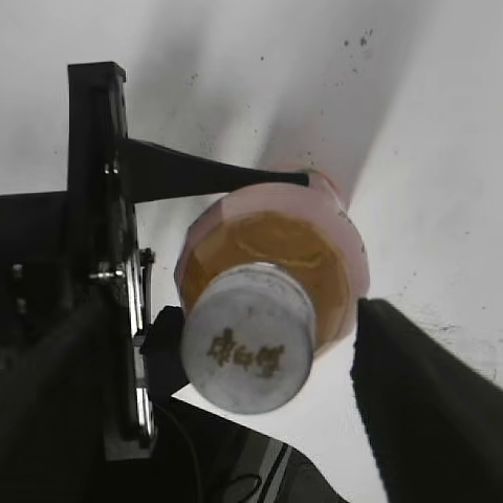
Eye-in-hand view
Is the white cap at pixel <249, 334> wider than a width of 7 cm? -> no
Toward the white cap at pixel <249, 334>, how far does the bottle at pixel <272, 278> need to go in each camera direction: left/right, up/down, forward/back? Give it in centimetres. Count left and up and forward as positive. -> [0.6, -1.2, -0.9]
